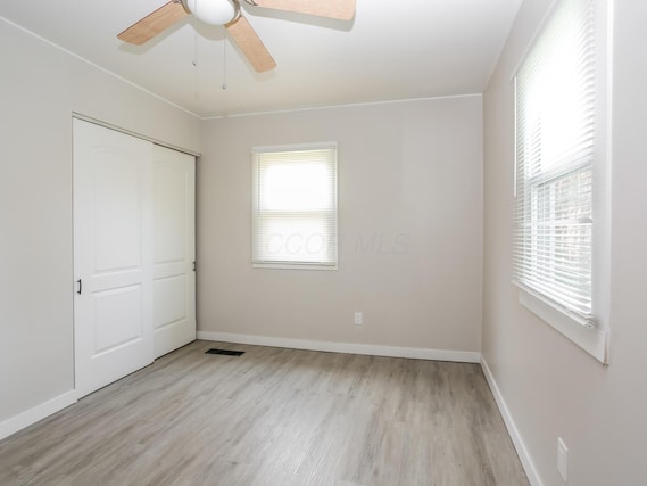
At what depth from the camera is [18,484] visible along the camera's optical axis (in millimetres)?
1856

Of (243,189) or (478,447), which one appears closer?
(478,447)

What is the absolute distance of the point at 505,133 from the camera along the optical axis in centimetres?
238

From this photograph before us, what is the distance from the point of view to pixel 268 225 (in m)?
3.95

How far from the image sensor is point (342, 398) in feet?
8.84

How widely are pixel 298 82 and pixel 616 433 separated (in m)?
3.19

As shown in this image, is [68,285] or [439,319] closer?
[68,285]

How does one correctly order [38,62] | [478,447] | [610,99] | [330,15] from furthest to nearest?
[38,62], [478,447], [330,15], [610,99]

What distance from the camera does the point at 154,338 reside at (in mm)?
3549

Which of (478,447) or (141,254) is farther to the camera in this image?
(141,254)

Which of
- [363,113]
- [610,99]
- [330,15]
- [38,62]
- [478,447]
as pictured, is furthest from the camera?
[363,113]

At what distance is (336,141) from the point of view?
368 centimetres

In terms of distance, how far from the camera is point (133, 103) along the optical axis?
127 inches

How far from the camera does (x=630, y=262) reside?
917 mm

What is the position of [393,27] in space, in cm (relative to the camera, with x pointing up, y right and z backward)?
(147, 48, -226)

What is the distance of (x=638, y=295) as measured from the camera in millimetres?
885

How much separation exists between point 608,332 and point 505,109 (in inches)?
75.2

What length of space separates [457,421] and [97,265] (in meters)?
3.12

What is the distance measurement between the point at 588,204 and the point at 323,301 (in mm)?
2884

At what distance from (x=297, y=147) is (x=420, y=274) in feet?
6.42

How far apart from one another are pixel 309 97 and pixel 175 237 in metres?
2.14

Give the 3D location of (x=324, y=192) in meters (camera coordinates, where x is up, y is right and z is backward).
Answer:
(0.56, 0.02, -3.73)

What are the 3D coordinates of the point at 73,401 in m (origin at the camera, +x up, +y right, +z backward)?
(-1.24, -1.95, -2.70)
